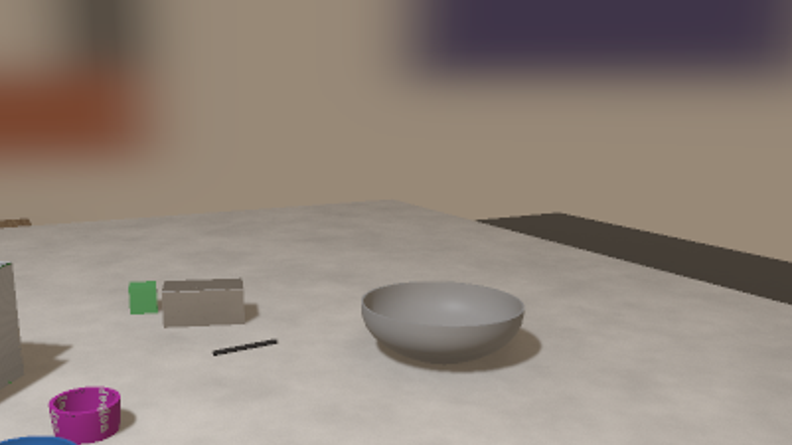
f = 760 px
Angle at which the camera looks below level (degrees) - 10 degrees
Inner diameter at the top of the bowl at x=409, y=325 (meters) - 0.107 meters
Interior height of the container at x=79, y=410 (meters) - 0.013 meters
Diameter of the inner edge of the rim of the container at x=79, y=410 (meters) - 0.032 meters
